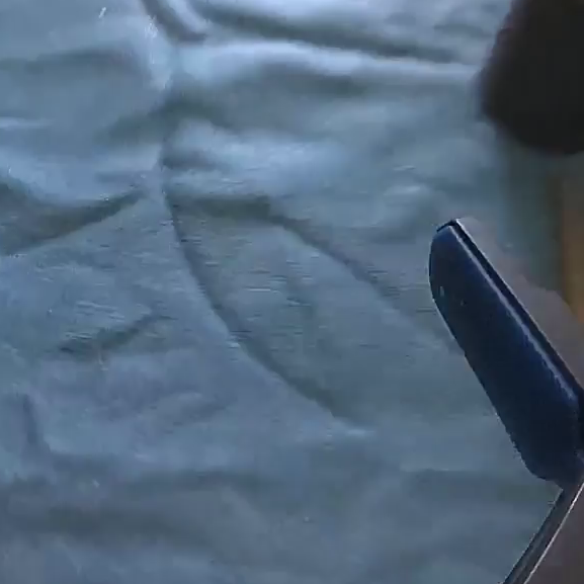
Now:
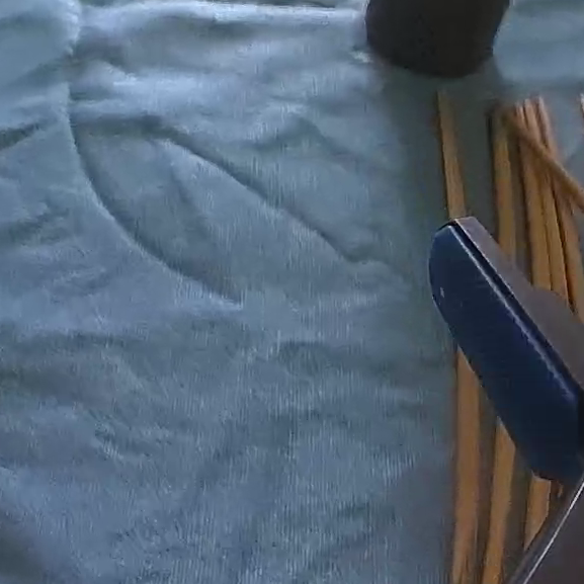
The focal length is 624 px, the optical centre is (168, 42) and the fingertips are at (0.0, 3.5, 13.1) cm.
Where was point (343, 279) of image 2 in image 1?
[470, 398]
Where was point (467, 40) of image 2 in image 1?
out of view
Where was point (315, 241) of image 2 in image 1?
[440, 353]
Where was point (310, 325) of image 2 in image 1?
[436, 451]
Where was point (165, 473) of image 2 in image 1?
out of view
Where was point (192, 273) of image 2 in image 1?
[316, 396]
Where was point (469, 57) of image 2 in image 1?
out of view
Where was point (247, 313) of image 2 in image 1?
[374, 440]
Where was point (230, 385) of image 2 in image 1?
[357, 521]
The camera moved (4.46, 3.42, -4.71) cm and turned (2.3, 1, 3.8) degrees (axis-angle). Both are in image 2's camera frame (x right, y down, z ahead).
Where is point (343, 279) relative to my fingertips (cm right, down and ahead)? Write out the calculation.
In image 1: (470, 398)
Lens distortion: too large to triangulate
Depth by eye ≈ 21.6 cm
Right of the camera ≈ 6.6 cm
Down from the camera ≈ 8.9 cm
From the fingertips = (right, down, depth) − fingertips = (6.6, 8.9, 21.6) − (0.0, 3.5, 13.1) = (6.6, 5.4, 8.5) cm
Between the fingers? no
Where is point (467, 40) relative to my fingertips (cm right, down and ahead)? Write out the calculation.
In image 1: out of view, so can't triangulate
Depth by eye ≈ 28.8 cm
Right of the camera ≈ 15.0 cm
Down from the camera ≈ -0.1 cm
From the fingertips = (right, down, depth) − fingertips = (15.0, -0.1, 28.8) − (0.0, 3.5, 13.1) = (15.0, -3.6, 15.7) cm
Between the fingers? no
